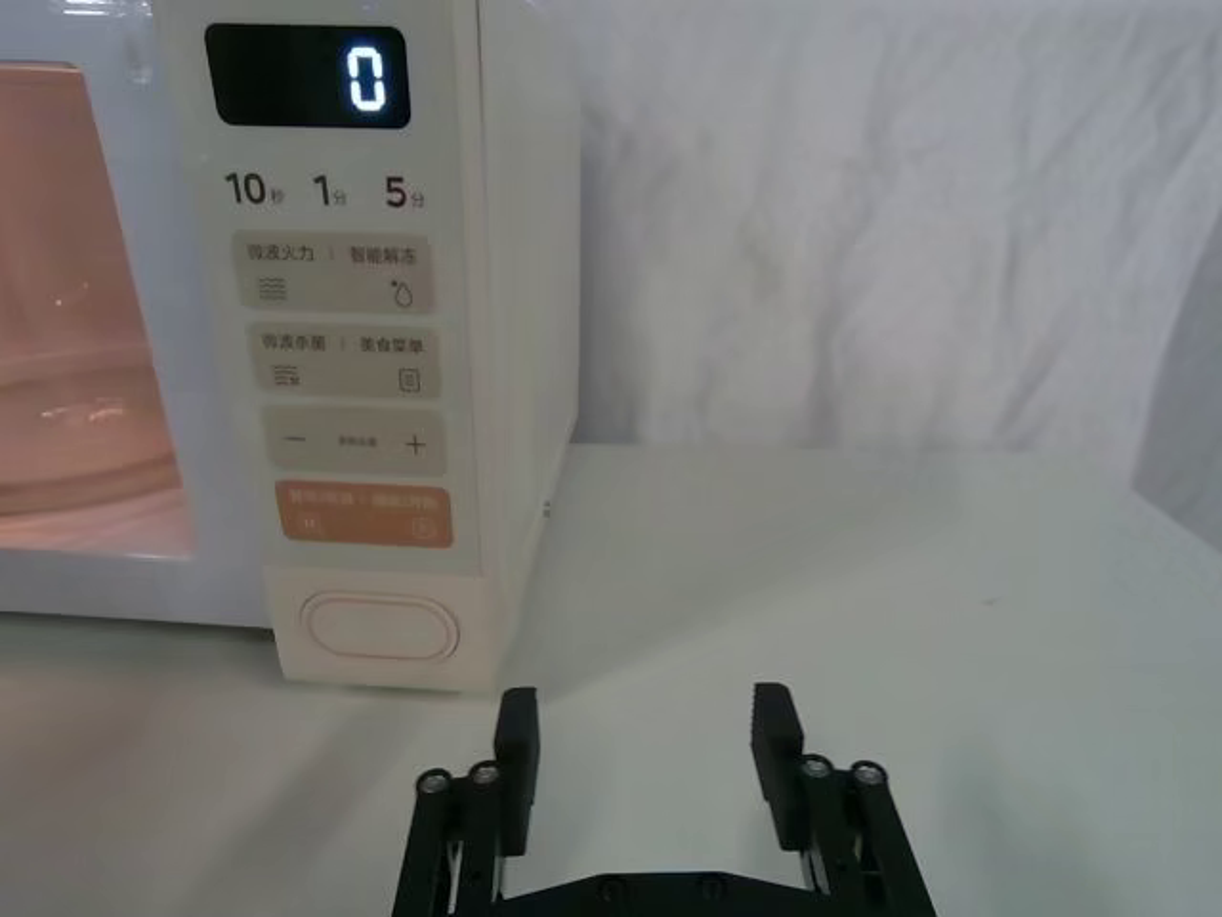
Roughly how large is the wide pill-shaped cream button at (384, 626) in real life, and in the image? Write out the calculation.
True span ~ 5.7 cm
Opposite edges: (302, 623), (456, 630)
Span in pixels = sqrt((456 - 302)**2 + (630 - 623)**2) = 154 px
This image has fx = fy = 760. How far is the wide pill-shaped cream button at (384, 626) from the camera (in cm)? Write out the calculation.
Distance = focal length * true span / span in pixels = 760 * 5.7 / 154 = 28.1 cm
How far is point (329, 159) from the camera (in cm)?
20.3
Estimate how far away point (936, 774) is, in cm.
26.8
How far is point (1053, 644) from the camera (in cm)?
33.8
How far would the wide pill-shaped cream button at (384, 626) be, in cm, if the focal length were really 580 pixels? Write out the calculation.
Distance = focal length * true span / span in pixels = 580 * 5.7 / 154 = 21.5 cm
